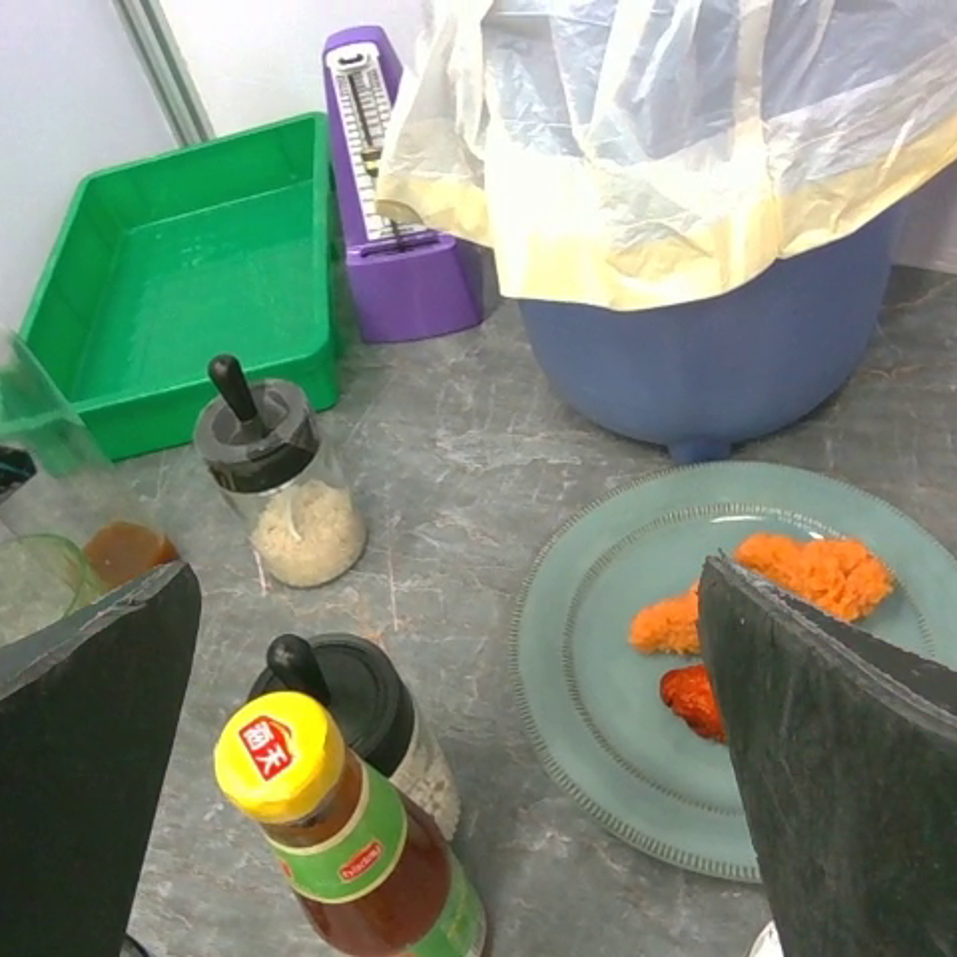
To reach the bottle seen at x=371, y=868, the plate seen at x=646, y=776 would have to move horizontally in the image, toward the left.
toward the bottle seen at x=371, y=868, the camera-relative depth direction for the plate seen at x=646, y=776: closer
